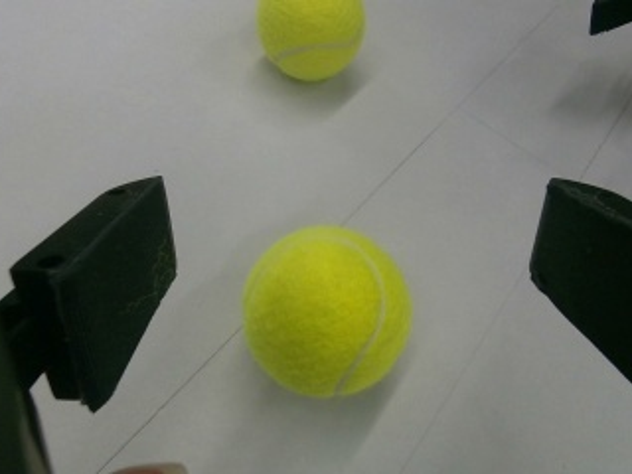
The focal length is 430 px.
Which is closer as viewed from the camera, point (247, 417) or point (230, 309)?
point (247, 417)

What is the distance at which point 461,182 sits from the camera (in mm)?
259

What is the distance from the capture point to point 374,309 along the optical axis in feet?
0.480

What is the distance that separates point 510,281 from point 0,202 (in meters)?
0.264

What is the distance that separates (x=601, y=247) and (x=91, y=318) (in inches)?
3.58

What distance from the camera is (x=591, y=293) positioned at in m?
0.081

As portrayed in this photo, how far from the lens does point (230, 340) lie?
0.193 meters

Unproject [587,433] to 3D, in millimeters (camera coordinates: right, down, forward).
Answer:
(125, 91, 193)

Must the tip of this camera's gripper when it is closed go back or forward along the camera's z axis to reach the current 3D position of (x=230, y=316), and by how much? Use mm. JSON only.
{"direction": "forward", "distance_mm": 91}

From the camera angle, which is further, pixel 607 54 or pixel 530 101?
pixel 607 54

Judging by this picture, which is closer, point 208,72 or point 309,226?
point 309,226

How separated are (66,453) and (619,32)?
49.5 centimetres

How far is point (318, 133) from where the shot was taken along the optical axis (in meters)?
0.263

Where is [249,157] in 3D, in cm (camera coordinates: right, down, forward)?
(-3.8, -4.6, 24.7)

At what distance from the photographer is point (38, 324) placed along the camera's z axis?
68 mm

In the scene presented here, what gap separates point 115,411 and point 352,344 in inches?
4.08

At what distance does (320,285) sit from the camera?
5.69 inches

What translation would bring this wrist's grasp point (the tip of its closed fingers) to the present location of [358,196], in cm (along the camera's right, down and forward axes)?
(1.7, -1.8, 13.6)

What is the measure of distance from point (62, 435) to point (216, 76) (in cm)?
21.4

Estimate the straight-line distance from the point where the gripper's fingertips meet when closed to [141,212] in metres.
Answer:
0.047

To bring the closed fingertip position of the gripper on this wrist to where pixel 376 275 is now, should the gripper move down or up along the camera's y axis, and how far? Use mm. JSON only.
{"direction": "down", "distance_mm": 18}

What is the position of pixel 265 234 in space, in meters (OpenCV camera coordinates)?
(-0.026, -0.002, 0.223)

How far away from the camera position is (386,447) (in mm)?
179

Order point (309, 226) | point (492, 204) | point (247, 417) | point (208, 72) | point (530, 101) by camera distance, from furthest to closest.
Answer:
point (530, 101)
point (208, 72)
point (492, 204)
point (309, 226)
point (247, 417)

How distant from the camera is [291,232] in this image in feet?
0.740

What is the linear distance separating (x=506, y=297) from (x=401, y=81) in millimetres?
164

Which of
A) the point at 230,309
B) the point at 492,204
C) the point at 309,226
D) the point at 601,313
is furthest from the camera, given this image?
the point at 492,204
